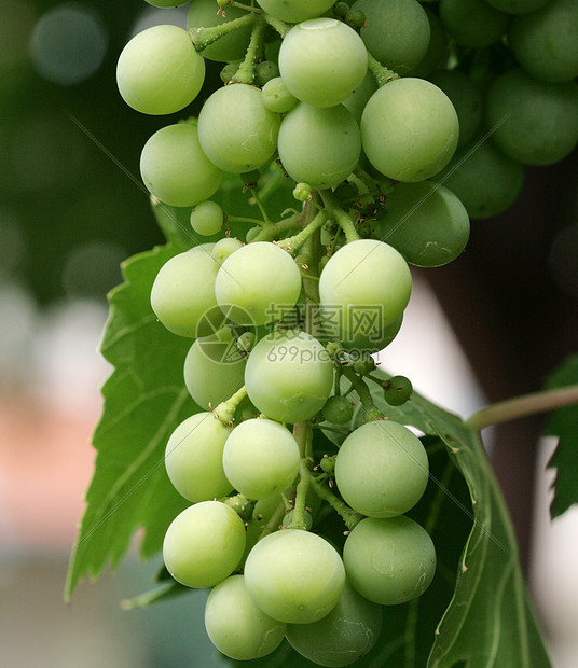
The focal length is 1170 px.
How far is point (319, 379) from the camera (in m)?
0.179
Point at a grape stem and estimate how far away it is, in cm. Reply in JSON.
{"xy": [218, 31], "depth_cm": 19.0}
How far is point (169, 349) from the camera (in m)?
0.272
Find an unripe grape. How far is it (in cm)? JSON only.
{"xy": [409, 129], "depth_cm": 17.9}
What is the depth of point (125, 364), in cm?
26.8
